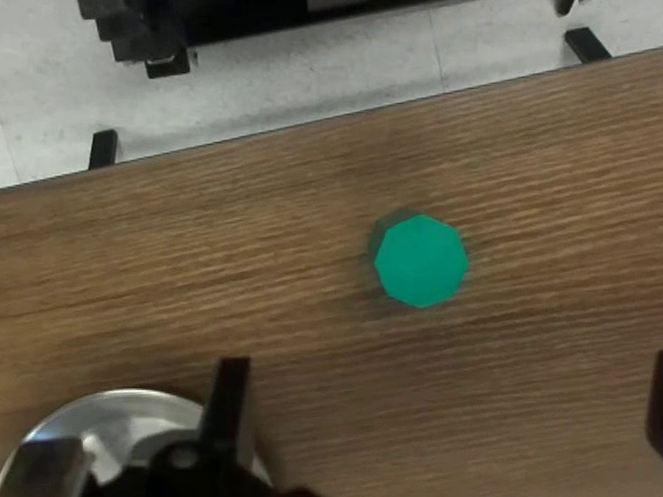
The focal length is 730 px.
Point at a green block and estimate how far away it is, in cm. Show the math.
Position in the image: (419, 253)
Edge pixels: (372, 245), (464, 275)
Span in the image = √((464 - 372)² + (275 - 245)²) = 97 px
Physical span ≈ 4.3 cm
Distance = focal length · physical span / span in the image = 730 · 4.3 / 97 = 32.4 cm
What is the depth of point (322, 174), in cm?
35.5
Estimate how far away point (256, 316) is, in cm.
36.6
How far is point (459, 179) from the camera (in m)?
0.357
